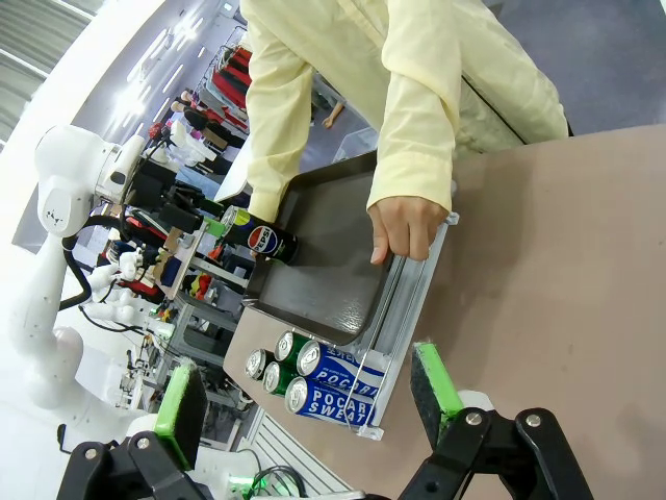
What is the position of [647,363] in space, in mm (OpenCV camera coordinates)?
(319, 106, 279)

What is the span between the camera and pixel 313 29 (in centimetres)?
54.9

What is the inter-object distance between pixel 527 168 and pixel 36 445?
3088mm

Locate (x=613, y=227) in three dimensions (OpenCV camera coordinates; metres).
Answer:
(0.338, -0.038, 0.369)

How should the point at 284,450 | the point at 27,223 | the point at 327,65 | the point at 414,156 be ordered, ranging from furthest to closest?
the point at 27,223 → the point at 284,450 → the point at 327,65 → the point at 414,156

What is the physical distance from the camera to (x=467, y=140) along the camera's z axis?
2.038 feet

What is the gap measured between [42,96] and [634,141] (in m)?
4.60

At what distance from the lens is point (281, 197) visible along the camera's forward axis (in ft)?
2.55

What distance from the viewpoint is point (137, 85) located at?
368.5 centimetres

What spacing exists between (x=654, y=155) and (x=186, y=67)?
4776 mm

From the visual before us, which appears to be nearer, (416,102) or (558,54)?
(416,102)

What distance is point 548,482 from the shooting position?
0.07 m

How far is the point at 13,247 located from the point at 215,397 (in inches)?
98.53

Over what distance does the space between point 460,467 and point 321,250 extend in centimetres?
58.4

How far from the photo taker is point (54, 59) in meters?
2.92

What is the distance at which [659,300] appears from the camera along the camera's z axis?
0.960 feet

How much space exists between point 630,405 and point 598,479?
0.266ft

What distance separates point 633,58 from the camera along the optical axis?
123.7cm

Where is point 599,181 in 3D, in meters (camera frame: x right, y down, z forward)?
(0.350, -0.101, 0.405)

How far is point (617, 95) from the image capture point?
1.29 m

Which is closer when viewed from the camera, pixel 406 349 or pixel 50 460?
pixel 406 349

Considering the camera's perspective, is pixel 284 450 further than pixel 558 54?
No

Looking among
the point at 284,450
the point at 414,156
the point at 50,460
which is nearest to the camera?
the point at 414,156
